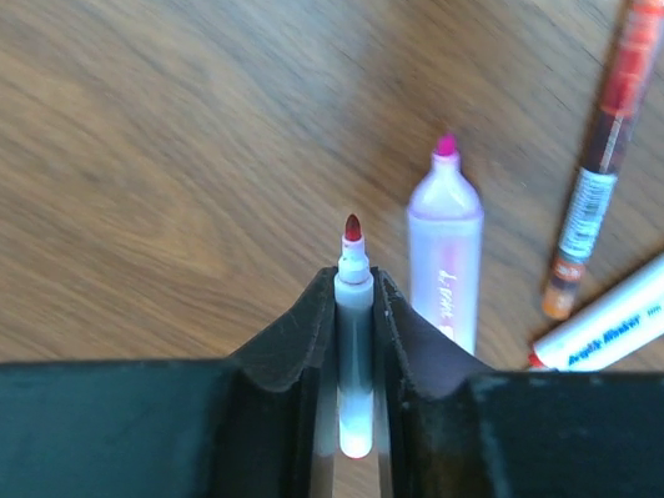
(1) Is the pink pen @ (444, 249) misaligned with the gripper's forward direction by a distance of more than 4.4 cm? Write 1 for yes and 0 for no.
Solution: 0
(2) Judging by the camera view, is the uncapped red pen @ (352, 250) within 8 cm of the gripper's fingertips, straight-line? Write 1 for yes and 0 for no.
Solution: 1
